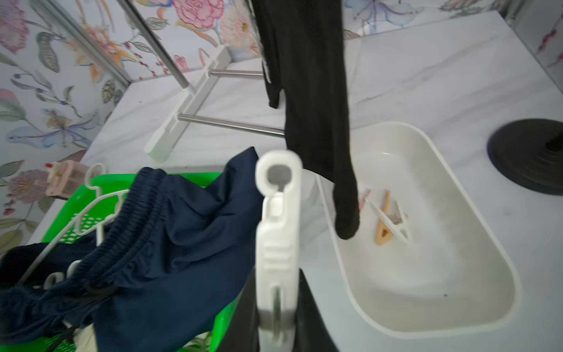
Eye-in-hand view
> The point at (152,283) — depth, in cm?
around 23 cm
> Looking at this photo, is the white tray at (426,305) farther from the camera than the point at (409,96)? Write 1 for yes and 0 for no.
0
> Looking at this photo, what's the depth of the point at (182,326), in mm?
around 211 mm
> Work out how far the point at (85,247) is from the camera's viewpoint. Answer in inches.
around 11 in
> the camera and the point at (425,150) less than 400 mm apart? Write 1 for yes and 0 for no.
1
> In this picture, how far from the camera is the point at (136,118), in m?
around 0.62 m
